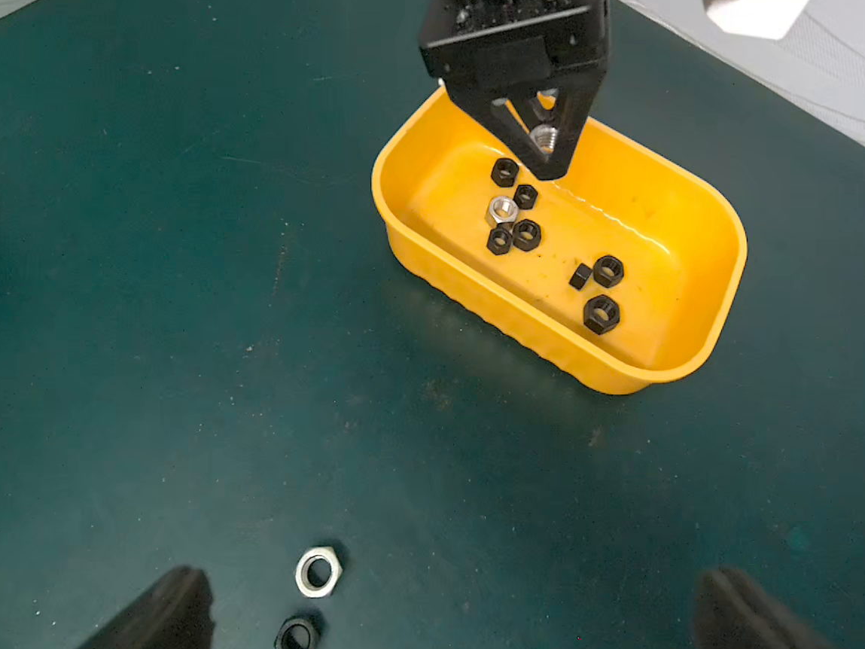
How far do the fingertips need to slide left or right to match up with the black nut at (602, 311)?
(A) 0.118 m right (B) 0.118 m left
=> (A)
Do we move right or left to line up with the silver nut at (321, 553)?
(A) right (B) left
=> (B)
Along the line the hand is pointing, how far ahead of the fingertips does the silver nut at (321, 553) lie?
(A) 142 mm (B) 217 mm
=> (A)
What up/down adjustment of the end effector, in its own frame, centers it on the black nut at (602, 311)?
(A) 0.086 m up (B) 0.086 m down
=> (B)
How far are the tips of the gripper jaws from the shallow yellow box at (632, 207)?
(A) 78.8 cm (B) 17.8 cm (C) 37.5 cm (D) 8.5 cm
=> (C)
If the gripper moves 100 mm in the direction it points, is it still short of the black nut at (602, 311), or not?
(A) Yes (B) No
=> (A)
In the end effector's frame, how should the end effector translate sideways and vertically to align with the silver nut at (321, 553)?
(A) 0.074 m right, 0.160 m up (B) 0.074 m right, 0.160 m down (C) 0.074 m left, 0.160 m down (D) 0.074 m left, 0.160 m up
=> (C)
